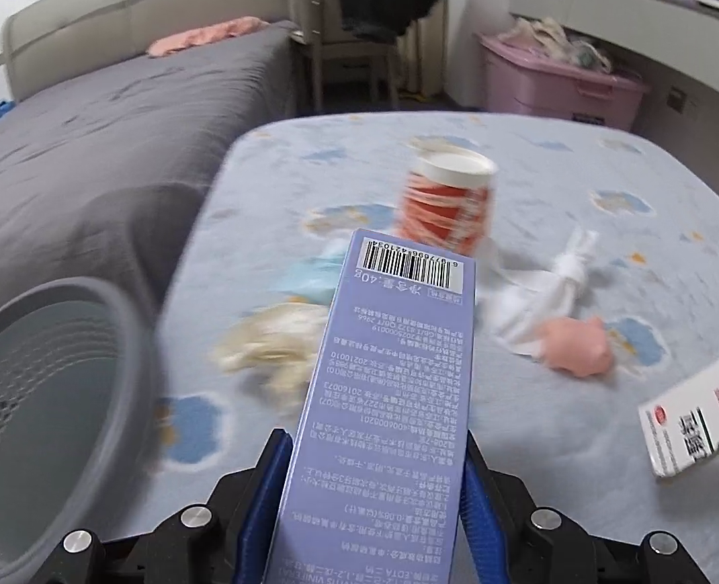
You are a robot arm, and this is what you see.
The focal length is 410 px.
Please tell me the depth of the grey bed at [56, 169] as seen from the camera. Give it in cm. 47.4 cm
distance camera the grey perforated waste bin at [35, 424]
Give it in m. 0.314 m
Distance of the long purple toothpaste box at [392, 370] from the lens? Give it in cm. 10.8 cm
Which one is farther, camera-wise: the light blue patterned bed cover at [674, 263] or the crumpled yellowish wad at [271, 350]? The light blue patterned bed cover
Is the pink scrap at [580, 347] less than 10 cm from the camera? No
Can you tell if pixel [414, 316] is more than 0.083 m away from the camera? Yes
